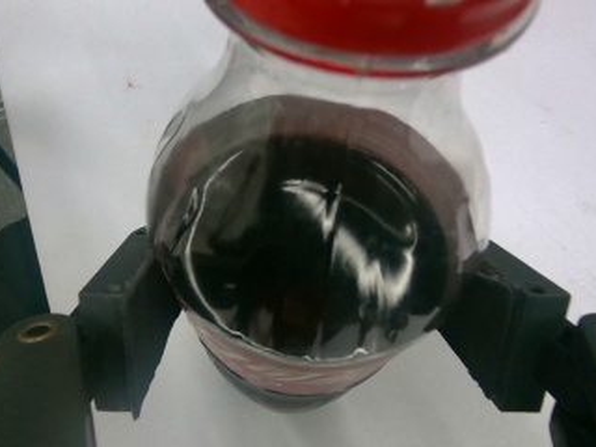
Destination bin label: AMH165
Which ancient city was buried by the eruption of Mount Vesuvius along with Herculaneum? Pompeii was buried by the eruption in AD 79.
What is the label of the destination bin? AMH165
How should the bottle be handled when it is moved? Grip it gently and keep it upright.
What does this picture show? A clear bottle with a red top and dark liquid inside sits between two black gripper jaws over a white surface.
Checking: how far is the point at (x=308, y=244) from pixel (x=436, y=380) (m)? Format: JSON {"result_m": 0.142}
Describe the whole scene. Seen from above, a clear bottle holding dark liquid stands on a white surface, with a red cap at the top of the view. Black gripper jaws are on its left and right sides. A darker area shows past the edge of the white surface on the left.
